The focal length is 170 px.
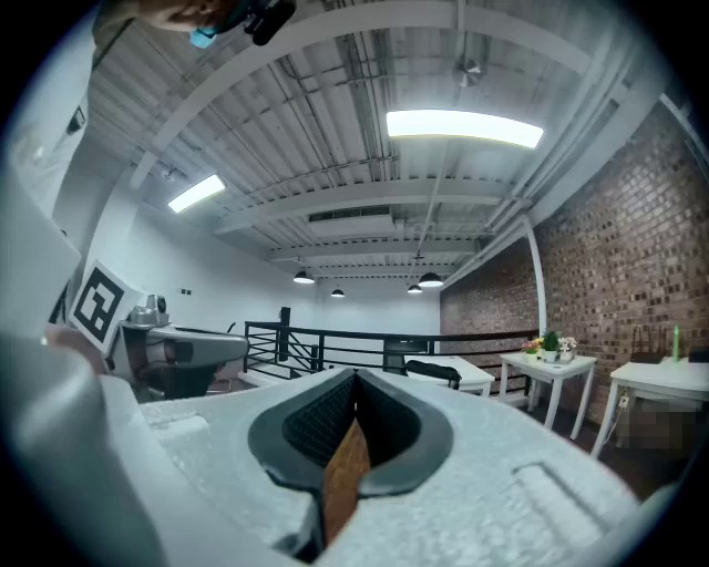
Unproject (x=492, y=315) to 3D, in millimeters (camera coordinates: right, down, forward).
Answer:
(2797, 633, 2844)

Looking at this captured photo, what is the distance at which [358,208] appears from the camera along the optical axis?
2.49 meters

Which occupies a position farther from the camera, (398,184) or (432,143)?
(398,184)

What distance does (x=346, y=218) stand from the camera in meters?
2.48

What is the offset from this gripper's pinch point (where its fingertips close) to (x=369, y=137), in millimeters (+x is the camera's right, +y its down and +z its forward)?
(144, -1635, 1340)

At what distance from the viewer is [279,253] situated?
4.40 m

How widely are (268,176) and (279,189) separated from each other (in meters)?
0.31

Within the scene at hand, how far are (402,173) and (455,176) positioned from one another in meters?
0.74

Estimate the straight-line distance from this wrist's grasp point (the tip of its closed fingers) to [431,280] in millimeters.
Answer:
3425

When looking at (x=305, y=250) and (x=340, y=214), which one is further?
(x=305, y=250)

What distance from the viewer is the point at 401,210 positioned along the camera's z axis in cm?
270.6

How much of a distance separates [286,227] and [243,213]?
37.88 inches

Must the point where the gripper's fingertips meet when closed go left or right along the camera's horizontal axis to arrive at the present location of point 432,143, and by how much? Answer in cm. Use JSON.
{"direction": "right", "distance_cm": 84.4}

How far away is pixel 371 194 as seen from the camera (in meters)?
2.05

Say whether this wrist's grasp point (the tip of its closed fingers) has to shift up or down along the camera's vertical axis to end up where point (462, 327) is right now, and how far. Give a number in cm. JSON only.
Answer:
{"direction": "down", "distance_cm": 122.4}

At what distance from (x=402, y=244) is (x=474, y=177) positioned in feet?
7.04

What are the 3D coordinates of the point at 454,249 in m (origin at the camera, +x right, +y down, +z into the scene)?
(2.291, -0.813, 3.521)

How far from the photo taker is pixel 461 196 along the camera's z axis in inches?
70.81

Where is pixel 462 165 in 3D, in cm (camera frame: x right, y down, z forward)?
(133.5, -150.3, 162.3)

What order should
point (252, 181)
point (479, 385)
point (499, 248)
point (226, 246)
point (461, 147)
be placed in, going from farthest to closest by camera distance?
point (226, 246)
point (499, 248)
point (252, 181)
point (461, 147)
point (479, 385)

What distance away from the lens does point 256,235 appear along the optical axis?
3.60 metres

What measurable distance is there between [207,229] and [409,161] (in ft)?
12.70

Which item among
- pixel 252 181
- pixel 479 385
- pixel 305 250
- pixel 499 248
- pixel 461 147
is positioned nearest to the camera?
pixel 479 385

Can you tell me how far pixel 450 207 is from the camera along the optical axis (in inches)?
96.99

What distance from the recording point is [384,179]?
2.05 meters

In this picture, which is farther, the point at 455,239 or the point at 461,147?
the point at 455,239

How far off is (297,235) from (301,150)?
2277 mm
